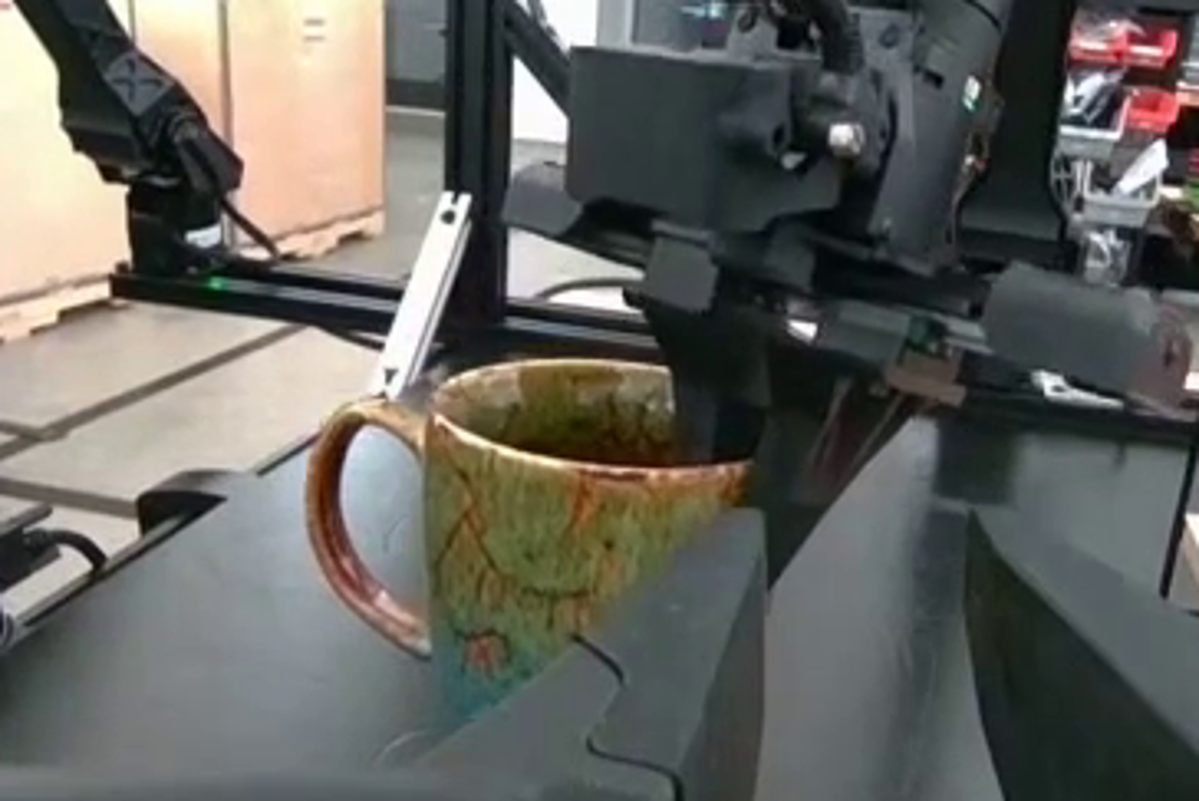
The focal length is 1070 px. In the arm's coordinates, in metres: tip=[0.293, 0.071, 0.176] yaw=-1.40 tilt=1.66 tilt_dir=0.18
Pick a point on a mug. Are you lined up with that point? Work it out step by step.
Mug: at (561, 515)
Going straight down, the gripper lands: below the picture
Error right in the picture ≈ -0.054 m
Error up in the picture ≈ 0.137 m
Picture right, in the arm's axes = (cos(yaw), sin(yaw)) = (cos(-1.40), sin(-1.40)) = (0.170, -0.985)
Picture up, in the arm's axes = (-sin(yaw), cos(yaw)) = (0.985, 0.170)
Move = error right · picture right + error up · picture up = -0.054 · (0.170, -0.985) + 0.137 · (0.985, 0.170) = (0.126, 0.076) m
Goal = tip + move = (0.293, 0.071) + (0.126, 0.076) = (0.419, 0.147) m
Length of the move = √(0.126² + 0.076²) = 0.147 m
Lined up (within 0.02 m)? 0.147 ≥ 0.02, so no
